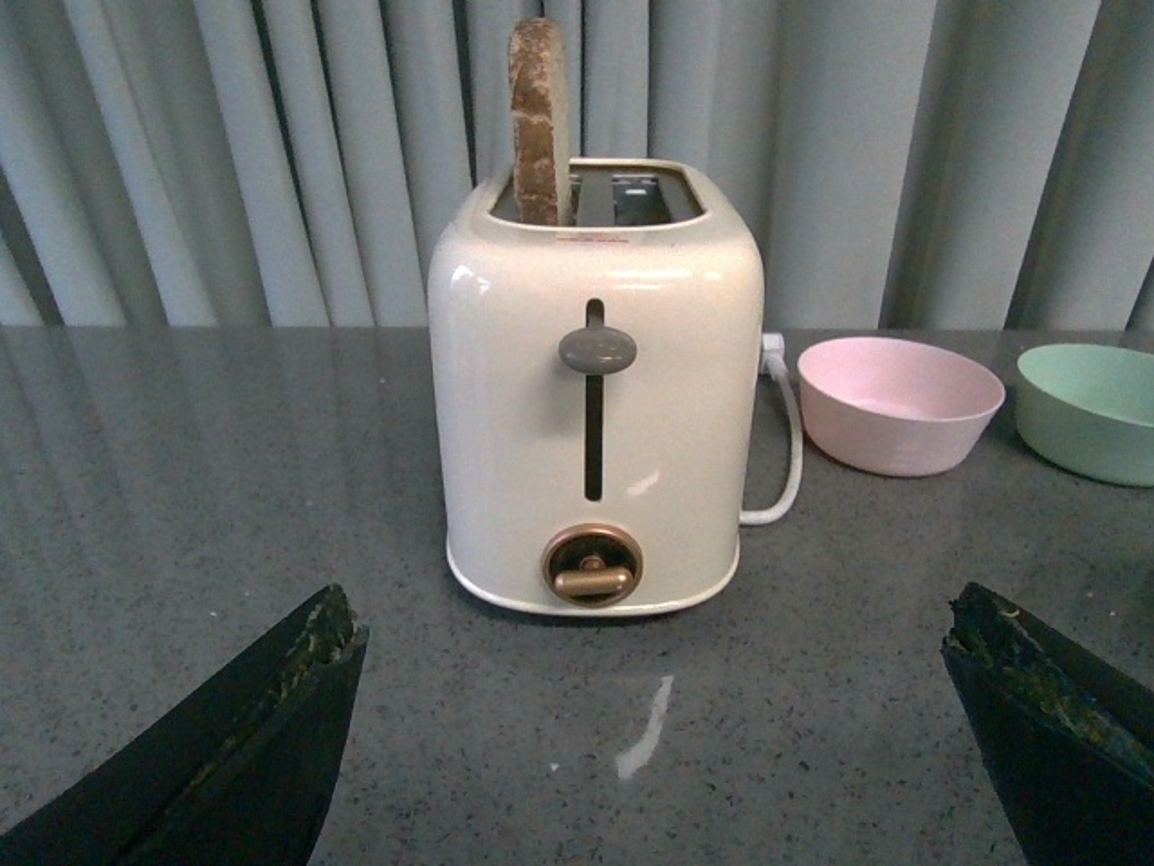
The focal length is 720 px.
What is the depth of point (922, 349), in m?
0.470
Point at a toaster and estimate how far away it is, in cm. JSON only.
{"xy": [599, 338], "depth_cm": 21.9}
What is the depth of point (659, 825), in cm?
23.1
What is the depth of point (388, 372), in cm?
54.0
